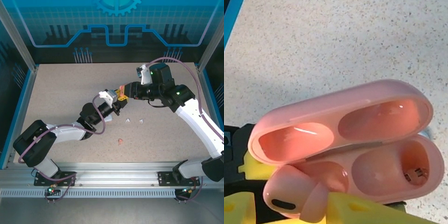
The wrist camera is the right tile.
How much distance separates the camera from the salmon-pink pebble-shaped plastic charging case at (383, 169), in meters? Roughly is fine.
0.11 m.
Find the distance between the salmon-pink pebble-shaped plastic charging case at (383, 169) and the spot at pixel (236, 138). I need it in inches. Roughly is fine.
Around 3 in, point to point.
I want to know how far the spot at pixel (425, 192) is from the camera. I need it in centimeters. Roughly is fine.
11 cm.
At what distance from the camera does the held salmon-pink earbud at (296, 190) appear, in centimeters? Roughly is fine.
The camera is 10 cm from the held salmon-pink earbud at (296, 190).
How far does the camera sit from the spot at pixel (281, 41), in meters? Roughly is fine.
Approximately 0.58 m.
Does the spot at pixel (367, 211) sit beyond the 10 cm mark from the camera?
no
